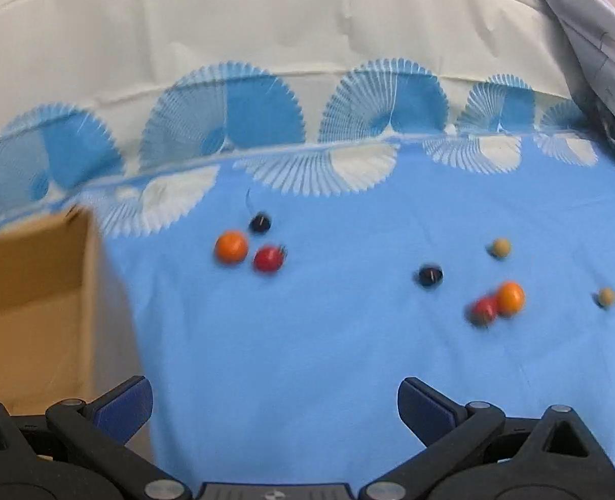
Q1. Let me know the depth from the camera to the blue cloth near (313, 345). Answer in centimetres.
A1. 35.6

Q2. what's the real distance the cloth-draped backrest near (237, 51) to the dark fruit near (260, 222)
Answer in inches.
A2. 11.0

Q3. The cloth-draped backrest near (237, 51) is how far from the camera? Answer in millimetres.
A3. 514

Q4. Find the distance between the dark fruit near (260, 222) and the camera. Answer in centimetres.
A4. 46.6

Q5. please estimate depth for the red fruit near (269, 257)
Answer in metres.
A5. 0.417

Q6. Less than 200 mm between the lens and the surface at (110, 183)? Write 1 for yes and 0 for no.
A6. 0

